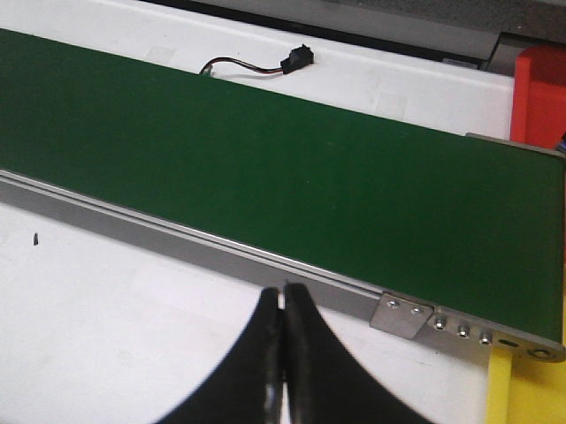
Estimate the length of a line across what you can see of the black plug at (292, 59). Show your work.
Real size ≈ 3.9 cm
Endpoints: (281, 65), (311, 52)
Size in pixels = √((311 − 281)² + (65 − 52)²) = 33 px
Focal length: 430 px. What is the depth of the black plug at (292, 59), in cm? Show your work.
Depth = focal length × real size / size in pixels = 430 × 3.9 / 33 = 50.8 cm
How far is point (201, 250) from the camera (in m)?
0.383
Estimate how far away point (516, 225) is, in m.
0.310
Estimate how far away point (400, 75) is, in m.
0.492
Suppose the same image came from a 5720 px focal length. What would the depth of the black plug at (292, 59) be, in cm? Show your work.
Depth = focal length × real size / size in pixels = 5720 × 3.9 / 33 = 676.0 cm
